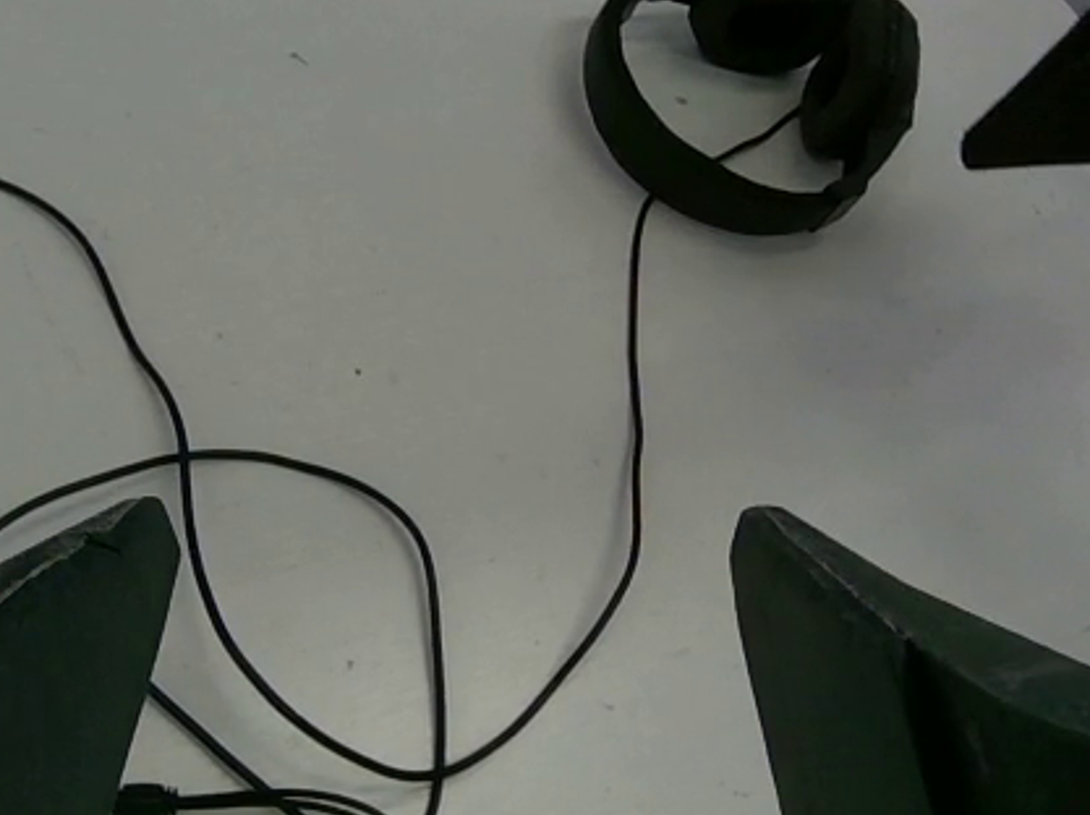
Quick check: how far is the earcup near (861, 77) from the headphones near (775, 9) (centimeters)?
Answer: Around 6.5 centimeters, point to point.
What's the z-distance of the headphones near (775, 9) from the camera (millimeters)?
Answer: Its depth is about 543 millimeters.
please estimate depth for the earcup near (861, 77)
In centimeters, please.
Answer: The depth is 51.3 centimeters.
